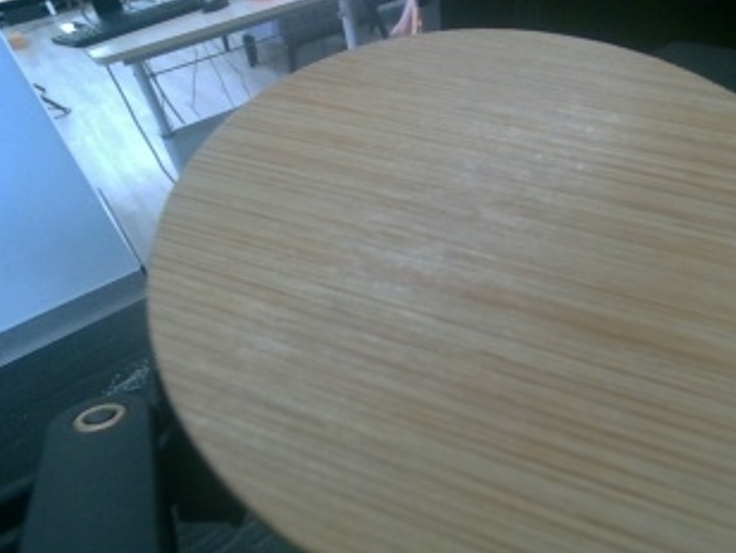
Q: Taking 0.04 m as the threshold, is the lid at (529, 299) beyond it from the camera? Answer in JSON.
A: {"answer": true}
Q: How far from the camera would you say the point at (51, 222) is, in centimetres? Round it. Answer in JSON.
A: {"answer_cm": 155}
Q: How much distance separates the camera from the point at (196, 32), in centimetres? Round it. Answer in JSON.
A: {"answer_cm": 151}
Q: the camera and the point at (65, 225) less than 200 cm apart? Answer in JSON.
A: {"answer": true}
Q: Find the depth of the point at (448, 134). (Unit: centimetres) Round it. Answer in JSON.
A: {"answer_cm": 8}
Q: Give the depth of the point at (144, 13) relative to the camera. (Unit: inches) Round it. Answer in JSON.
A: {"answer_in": 64}
